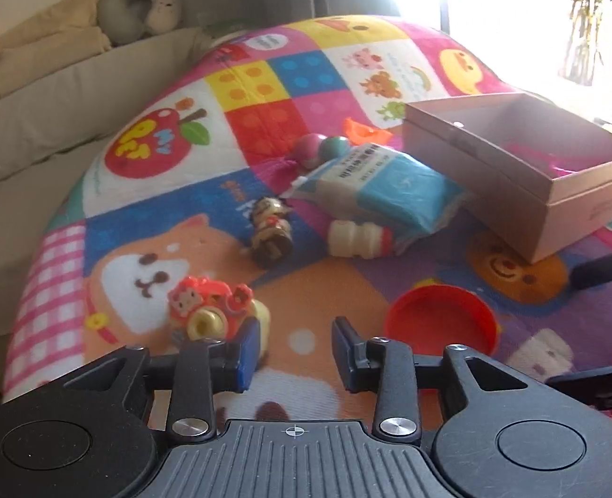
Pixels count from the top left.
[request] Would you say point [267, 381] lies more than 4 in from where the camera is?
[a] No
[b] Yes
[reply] b
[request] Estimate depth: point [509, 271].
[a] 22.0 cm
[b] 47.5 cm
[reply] a
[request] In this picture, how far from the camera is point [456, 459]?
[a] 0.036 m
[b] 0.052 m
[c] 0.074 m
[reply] b
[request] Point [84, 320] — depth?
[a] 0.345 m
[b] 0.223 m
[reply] b
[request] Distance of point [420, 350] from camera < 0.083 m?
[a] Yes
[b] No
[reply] b
